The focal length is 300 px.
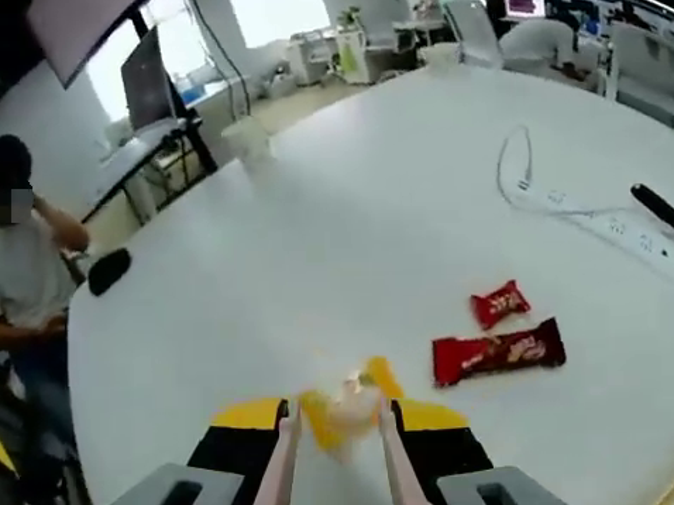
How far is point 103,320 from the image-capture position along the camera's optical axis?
1.073 feet

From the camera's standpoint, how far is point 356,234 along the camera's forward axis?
30.8cm

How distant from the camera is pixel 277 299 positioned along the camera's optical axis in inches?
10.75

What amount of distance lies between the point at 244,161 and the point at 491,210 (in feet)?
1.275

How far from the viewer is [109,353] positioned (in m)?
0.280

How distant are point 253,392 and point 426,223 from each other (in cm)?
22.6

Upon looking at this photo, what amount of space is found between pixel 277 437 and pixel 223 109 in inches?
87.45

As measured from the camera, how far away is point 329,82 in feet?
12.969

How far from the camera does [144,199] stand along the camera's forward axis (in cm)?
158.9

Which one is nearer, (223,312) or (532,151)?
(223,312)

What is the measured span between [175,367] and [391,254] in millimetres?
237

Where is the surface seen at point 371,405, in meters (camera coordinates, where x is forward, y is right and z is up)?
(0.172, 0.022, -0.097)

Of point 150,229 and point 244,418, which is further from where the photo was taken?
point 150,229

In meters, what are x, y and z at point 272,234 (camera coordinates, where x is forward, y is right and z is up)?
(0.345, -0.075, 0.021)

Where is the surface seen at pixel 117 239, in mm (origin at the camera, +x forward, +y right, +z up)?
(2328, -2118, 148)

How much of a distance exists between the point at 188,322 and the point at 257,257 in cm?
10.5

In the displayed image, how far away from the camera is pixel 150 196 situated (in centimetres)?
160.5

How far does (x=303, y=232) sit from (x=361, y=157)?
0.546 feet

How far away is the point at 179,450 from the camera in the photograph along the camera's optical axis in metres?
0.183

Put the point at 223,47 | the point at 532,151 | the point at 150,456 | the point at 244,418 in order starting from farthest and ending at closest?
the point at 223,47
the point at 532,151
the point at 150,456
the point at 244,418

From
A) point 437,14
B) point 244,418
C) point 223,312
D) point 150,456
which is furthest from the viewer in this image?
point 437,14

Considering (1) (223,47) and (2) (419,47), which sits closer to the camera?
(2) (419,47)

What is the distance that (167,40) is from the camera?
2958mm
